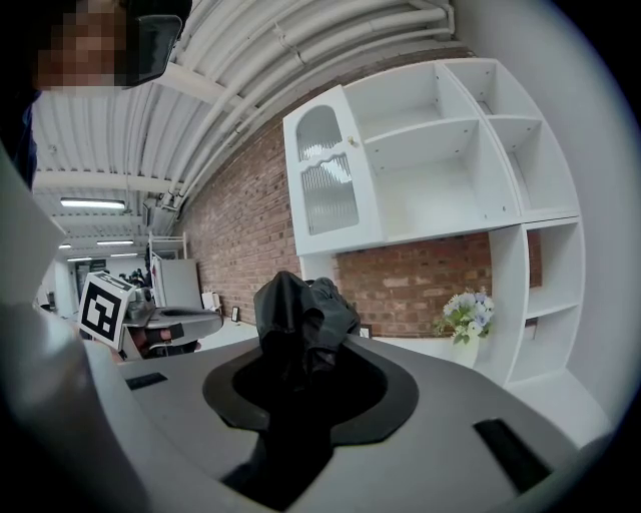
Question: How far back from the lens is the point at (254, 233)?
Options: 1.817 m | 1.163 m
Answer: 1.163 m

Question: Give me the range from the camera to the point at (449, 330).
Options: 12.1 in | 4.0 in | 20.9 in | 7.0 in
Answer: 20.9 in

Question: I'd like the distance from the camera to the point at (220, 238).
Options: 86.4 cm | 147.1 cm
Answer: 147.1 cm

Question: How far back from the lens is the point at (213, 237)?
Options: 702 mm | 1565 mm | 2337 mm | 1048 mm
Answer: 1565 mm

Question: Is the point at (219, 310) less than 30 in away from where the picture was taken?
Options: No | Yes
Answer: No

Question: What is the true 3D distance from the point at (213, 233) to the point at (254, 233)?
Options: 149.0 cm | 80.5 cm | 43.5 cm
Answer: 80.5 cm

